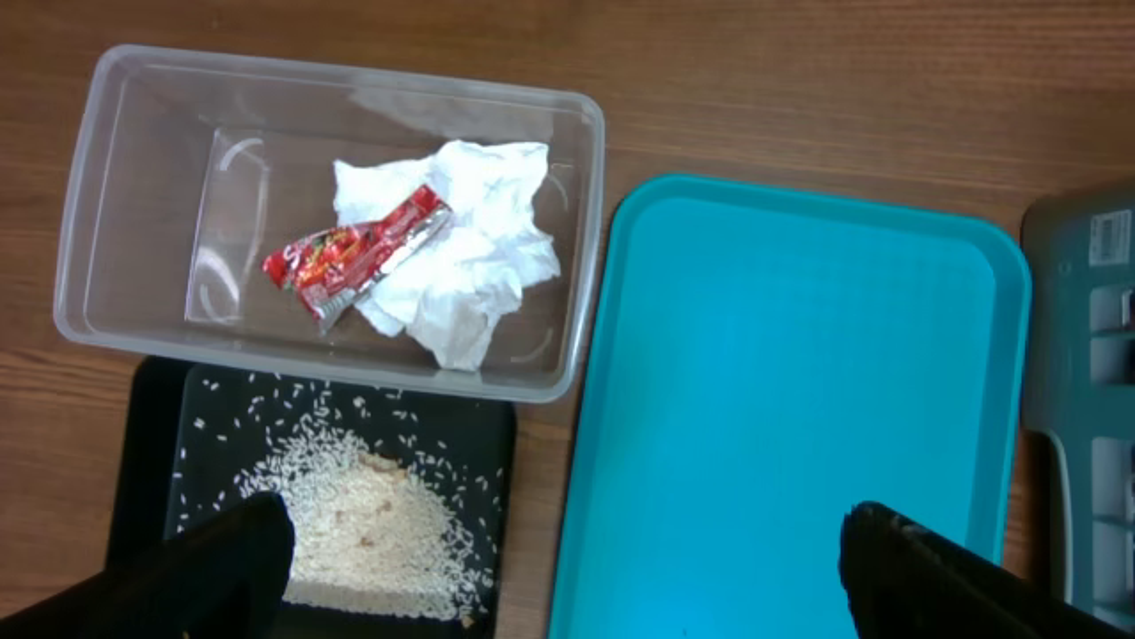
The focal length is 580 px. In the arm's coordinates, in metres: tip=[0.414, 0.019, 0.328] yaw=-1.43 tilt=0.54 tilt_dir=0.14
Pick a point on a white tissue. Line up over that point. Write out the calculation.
White tissue: pixel (447, 293)
Spot straight below the gripper: (568, 404)
Error right in the picture ~ -0.087 m
Error up in the picture ~ 0.080 m
Picture right, in the arm's axes = (cos(yaw), sin(yaw)) = (cos(-1.43), sin(-1.43)) = (0.140, -0.990)
Picture up, in the arm's axes = (-sin(yaw), cos(yaw)) = (0.990, 0.140)
Move = error right * picture right + error up * picture up = -0.087 * (0.140, -0.990) + 0.080 * (0.990, 0.140) = (0.067, 0.097) m
Target = tip + move = (0.414, 0.019) + (0.067, 0.097) = (0.481, 0.116) m
Distance to move = sqrt(0.067**2 + 0.097**2) = 0.118 m
Lined up to begin with (within 0.02 m)? 0.118 >= 0.02, so no
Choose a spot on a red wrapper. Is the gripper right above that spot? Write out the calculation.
Red wrapper: pixel (328, 265)
Spot straight below the gripper: (568, 404)
Error right in the picture ~ -0.171 m
Error up in the picture ~ 0.099 m
Picture right, in the arm's axes = (cos(yaw), sin(yaw)) = (cos(-1.43), sin(-1.43)) = (0.140, -0.990)
Picture up, in the arm's axes = (-sin(yaw), cos(yaw)) = (0.990, 0.140)
Move = error right * picture right + error up * picture up = -0.171 * (0.140, -0.990) + 0.099 * (0.990, 0.140) = (0.074, 0.183) m
Target = tip + move = (0.414, 0.019) + (0.074, 0.183) = (0.488, 0.202) m
Distance to move = sqrt(0.074**2 + 0.183**2) = 0.197 m
Lined up (within 0.02 m)? 0.197 >= 0.02, so no
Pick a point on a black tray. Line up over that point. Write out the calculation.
Black tray: pixel (470, 425)
Spot straight below the gripper: (568, 404)
Error right in the picture ~ -0.072 m
Error up in the picture ~ -0.015 m
Picture right, in the arm's axes = (cos(yaw), sin(yaw)) = (cos(-1.43), sin(-1.43)) = (0.140, -0.990)
Picture up, in the arm's axes = (-sin(yaw), cos(yaw)) = (0.990, 0.140)
Move = error right * picture right + error up * picture up = -0.072 * (0.140, -0.990) + (-0.015) * (0.990, 0.140) = (-0.025, 0.069) m
Target = tip + move = (0.414, 0.019) + (-0.025, 0.069) = (0.389, 0.088) m
Distance to move = sqrt((-0.025)**2 + 0.069**2) = 0.073 m
Lined up to begin with (within 0.02 m)? 0.073 >= 0.02, so no
